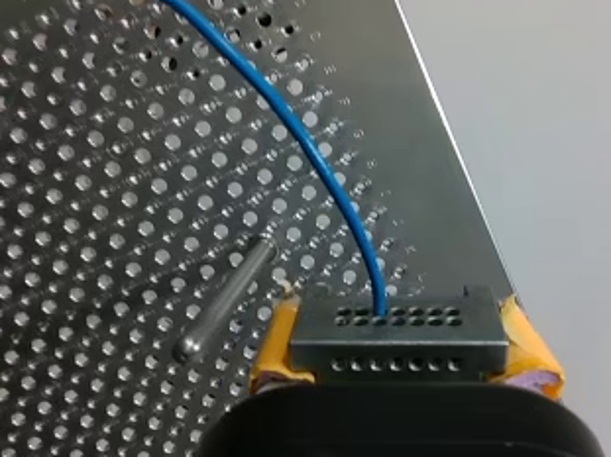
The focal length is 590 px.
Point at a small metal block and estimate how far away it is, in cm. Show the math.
Pixel: (435, 342)
Edges: (291, 339), (503, 333)
Span in the image = √((503 - 291)² + (339 - 333)²) = 212 px
Actual span ≈ 4.0 cm
Distance = focal length × actual span / span in the image = 590 × 4.0 / 212 = 11.1 cm
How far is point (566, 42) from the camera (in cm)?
35.8
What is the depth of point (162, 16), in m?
0.34
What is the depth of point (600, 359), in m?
0.40
